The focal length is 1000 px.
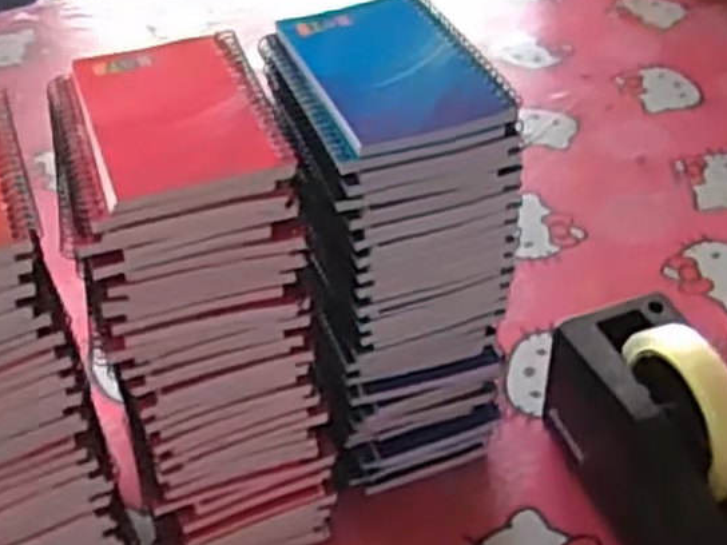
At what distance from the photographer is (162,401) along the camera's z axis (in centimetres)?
49.9

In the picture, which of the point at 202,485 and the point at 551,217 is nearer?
the point at 202,485

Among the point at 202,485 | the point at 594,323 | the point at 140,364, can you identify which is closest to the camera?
the point at 140,364

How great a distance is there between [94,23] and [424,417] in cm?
70.1

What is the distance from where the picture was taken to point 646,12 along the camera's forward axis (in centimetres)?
107.4

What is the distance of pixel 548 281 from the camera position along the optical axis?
750mm

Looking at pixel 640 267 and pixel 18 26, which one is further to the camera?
pixel 18 26

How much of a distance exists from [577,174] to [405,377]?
36.2 centimetres

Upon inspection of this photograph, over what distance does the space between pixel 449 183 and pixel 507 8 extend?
26.35 inches

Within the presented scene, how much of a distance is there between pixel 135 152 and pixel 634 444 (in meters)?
0.32

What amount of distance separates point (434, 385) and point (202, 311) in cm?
16.4

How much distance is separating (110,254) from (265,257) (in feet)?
0.23

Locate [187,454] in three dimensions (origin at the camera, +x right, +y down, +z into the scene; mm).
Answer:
(-91, 94, 518)

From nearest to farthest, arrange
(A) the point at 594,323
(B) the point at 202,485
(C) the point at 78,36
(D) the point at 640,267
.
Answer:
(B) the point at 202,485
(A) the point at 594,323
(D) the point at 640,267
(C) the point at 78,36

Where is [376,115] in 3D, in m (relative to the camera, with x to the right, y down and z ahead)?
(0.006, -0.074, 0.468)

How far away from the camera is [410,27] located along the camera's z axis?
0.53 meters

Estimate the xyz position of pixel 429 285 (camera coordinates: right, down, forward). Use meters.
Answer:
(0.034, 0.007, 0.520)

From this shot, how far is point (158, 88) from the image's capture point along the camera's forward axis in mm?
489

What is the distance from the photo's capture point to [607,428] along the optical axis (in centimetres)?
57.9

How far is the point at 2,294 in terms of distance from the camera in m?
0.42

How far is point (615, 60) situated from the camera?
995 millimetres

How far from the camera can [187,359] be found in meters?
0.49

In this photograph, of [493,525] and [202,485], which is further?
[493,525]
